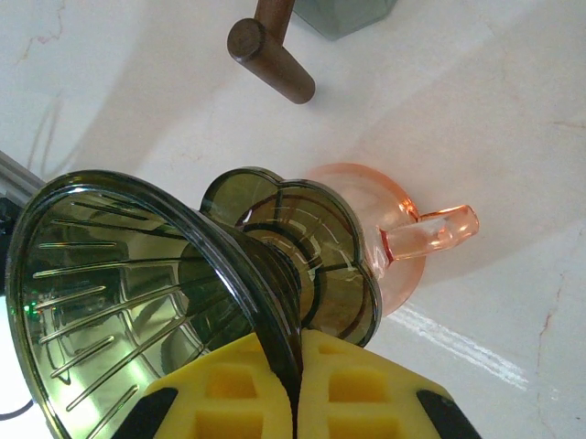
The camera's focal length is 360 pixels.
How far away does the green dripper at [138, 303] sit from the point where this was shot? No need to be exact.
13 centimetres
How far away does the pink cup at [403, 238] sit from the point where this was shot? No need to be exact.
16 centimetres
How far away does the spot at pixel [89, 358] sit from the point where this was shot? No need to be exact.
12 centimetres
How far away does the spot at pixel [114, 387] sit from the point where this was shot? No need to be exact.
12 centimetres
